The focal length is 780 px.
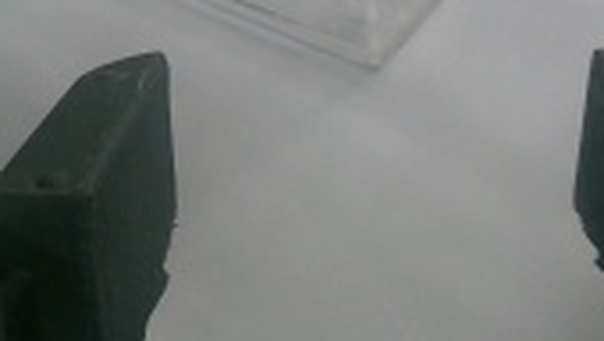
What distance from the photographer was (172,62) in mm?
268

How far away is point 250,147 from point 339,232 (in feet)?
0.138

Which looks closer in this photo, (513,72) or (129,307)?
(129,307)

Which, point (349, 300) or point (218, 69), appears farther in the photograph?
point (218, 69)

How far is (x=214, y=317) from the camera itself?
20.6 centimetres

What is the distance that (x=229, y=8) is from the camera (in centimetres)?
28.2

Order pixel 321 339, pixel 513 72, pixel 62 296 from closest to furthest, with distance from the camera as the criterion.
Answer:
pixel 62 296
pixel 321 339
pixel 513 72

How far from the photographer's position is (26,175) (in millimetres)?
75

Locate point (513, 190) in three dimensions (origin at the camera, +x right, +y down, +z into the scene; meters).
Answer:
(0.061, 0.005, 0.221)

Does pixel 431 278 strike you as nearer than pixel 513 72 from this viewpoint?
Yes

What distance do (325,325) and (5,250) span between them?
0.445 feet

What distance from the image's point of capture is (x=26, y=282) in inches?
2.90

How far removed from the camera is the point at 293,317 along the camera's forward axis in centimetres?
20.4

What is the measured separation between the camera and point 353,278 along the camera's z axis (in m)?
0.209

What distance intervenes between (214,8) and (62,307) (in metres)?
0.220

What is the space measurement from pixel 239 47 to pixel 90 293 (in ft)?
0.661

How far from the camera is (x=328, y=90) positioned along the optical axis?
25.2 cm

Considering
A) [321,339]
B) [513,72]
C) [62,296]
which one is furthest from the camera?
[513,72]

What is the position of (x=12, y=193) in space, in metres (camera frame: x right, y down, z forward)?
(-0.027, 0.002, 0.073)

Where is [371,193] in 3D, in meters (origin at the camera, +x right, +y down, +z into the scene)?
(0.020, 0.006, 0.225)

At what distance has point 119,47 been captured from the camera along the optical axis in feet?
0.902
